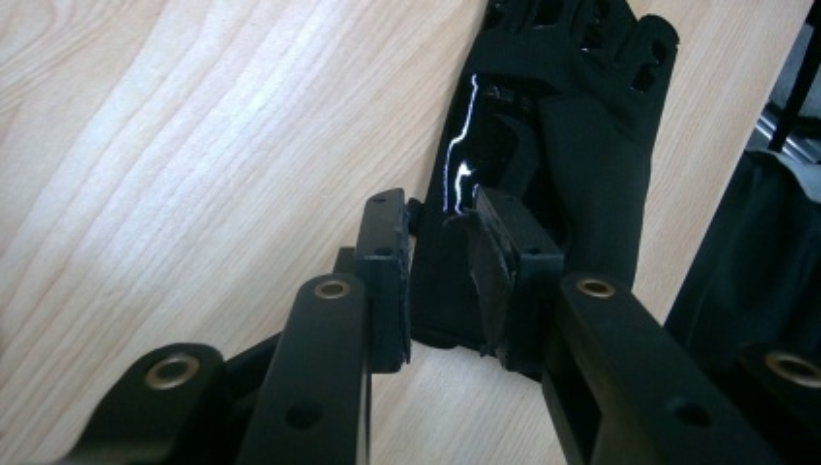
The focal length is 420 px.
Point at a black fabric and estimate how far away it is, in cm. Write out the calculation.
Position in the image: (550, 126)
Edge pixels: (438, 155), (645, 194)
Size in the image = sqrt((645 - 438)^2 + (194 - 155)^2) = 211 px
Actual size: about 9.3 cm
Depth = focal length * actual size / size in the image = 420 * 9.3 / 211 = 18.5 cm
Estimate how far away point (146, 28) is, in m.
0.167
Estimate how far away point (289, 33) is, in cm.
17.9
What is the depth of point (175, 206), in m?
0.156
